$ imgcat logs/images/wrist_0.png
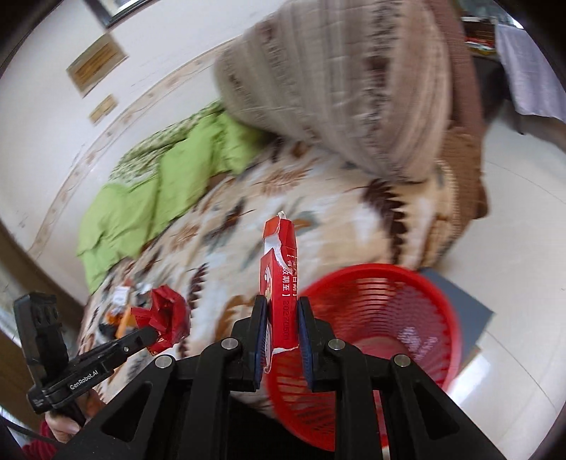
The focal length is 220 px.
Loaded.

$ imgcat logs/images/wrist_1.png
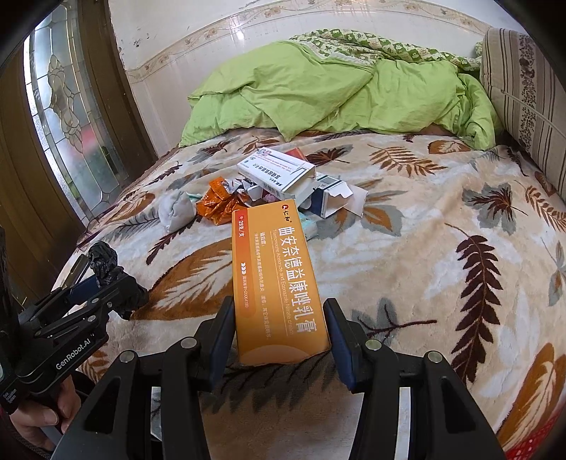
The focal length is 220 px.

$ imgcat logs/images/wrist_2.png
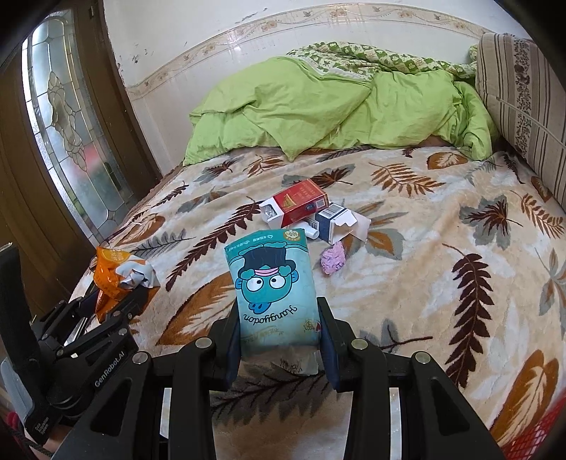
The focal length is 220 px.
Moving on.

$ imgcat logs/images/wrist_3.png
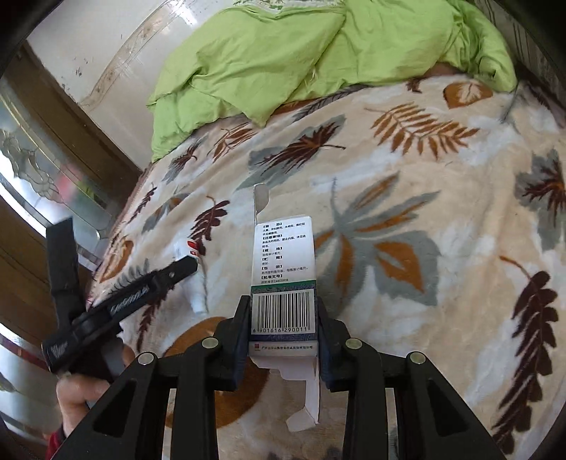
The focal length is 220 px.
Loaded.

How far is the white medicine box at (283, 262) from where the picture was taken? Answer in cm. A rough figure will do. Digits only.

11

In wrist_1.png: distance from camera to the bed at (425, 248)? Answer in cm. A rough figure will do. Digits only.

19

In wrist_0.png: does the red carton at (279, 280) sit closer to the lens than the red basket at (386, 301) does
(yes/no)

Yes.

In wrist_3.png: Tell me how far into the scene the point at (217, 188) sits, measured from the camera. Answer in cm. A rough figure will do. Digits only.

32

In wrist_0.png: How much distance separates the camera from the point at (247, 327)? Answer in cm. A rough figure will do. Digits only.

9

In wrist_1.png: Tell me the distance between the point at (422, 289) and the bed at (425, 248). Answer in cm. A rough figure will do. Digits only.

6

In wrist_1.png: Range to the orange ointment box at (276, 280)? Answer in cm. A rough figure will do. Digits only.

12

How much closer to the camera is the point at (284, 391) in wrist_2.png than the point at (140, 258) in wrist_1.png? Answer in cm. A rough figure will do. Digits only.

12

